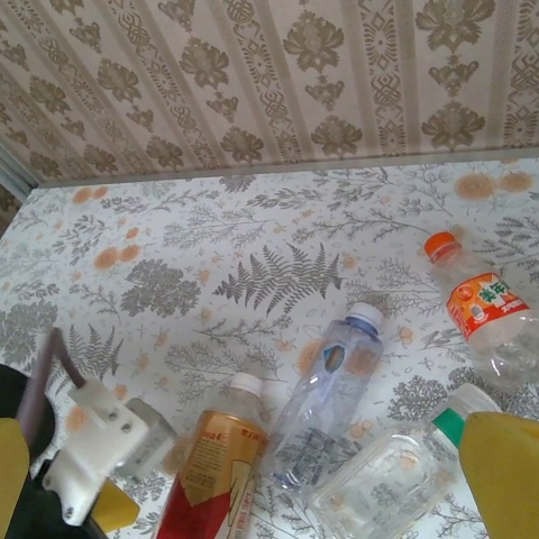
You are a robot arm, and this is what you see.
The lateral correction needed for the green-cap bottle seen at (392, 477) is to the right.
For the fingertips to be even with the green-cap bottle seen at (392, 477), the arm must advance 19 cm.
The left/right gap between the gripper fingers and the orange-cap bottle seen at (487, 313) measures 21 cm to the right.
The camera is separated from the blue bottle seen at (330, 371) by 41 cm.
